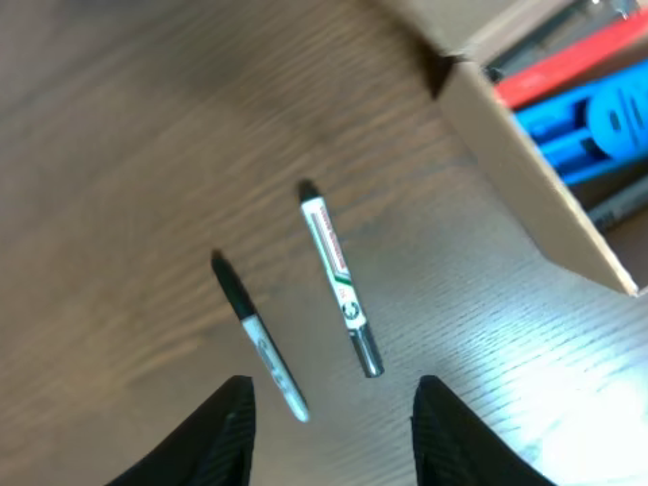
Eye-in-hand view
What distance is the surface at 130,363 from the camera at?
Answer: Roughly 34.3 centimetres.
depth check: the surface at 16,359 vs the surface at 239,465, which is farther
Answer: The surface at 16,359.
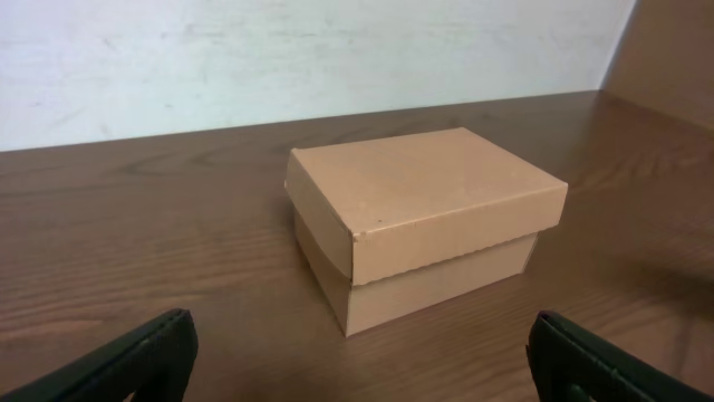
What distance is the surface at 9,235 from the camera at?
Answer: Roughly 35.2 centimetres.
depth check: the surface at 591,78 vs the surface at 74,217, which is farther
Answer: The surface at 591,78.
